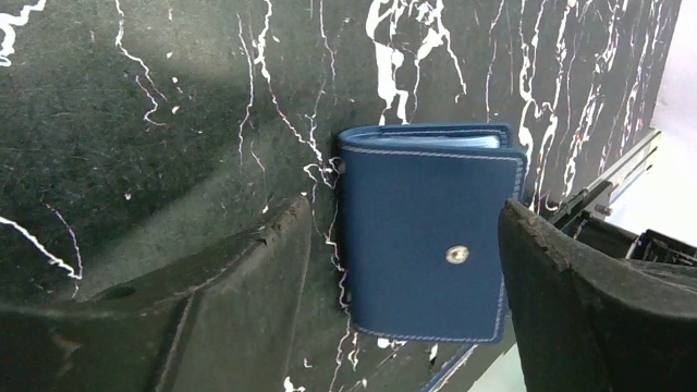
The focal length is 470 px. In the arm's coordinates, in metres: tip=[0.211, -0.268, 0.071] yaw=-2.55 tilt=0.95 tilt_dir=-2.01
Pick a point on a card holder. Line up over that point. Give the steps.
Card holder: at (430, 231)
Where the gripper would land: (289, 152)
Error right in the image: about 0.041 m
Error up in the image: about -0.042 m
Image right, in the arm's axes = (cos(yaw), sin(yaw)) = (cos(-2.55), sin(-2.55)) = (-0.830, -0.558)
Image up, in the arm's axes = (-sin(yaw), cos(yaw)) = (0.558, -0.830)
Move = error right * image right + error up * image up = 0.041 * (-0.830, -0.558) + (-0.042) * (0.558, -0.830) = (-0.057, 0.012) m
Goal = tip + move = (0.211, -0.268) + (-0.057, 0.012) = (0.154, -0.256) m
Length of the move = sqrt((-0.057)^2 + 0.012^2) = 0.058 m
Lined up already (within 0.02 m)? 0.058 >= 0.02, so no
